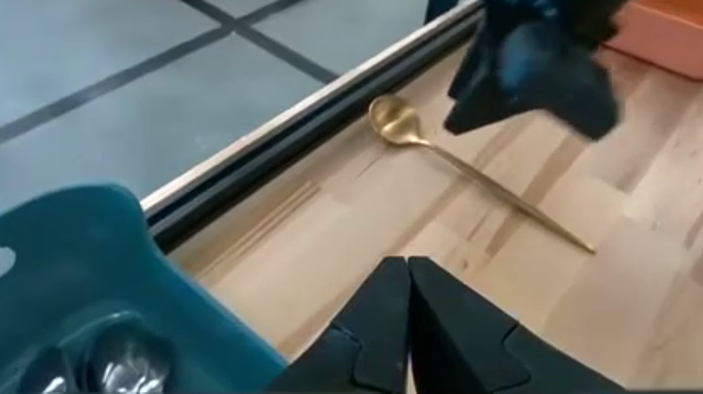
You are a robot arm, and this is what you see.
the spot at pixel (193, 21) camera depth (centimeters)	218
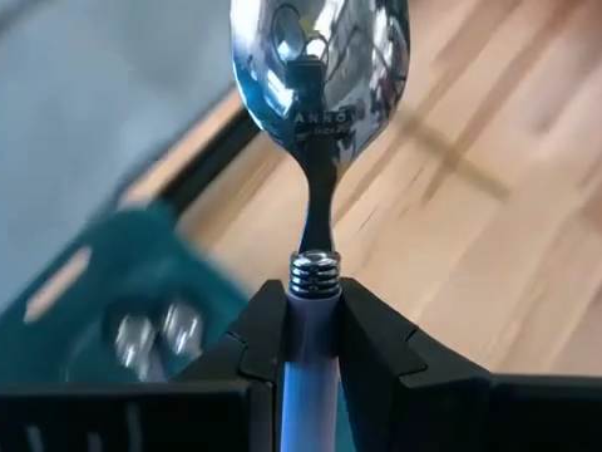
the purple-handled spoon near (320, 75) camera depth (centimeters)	8
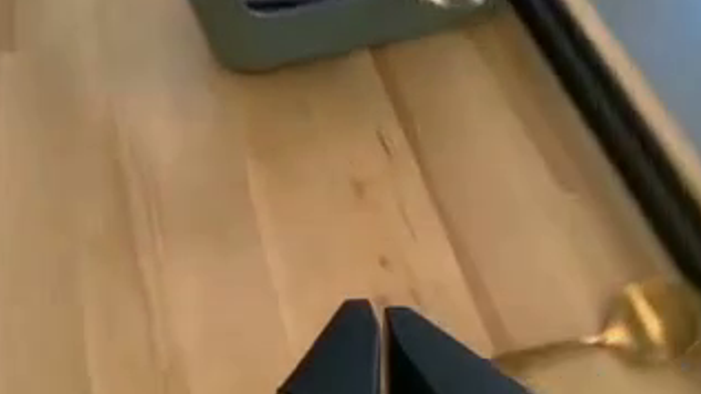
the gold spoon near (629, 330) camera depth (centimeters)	32
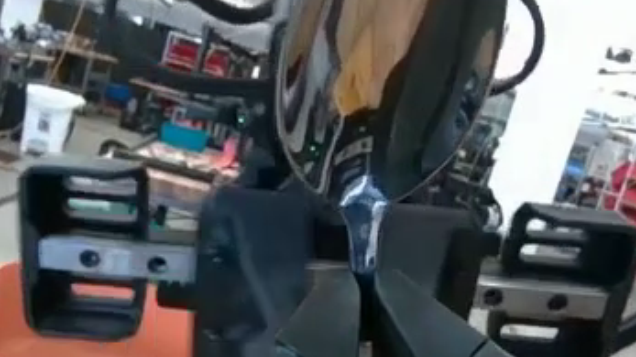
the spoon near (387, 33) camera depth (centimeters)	11
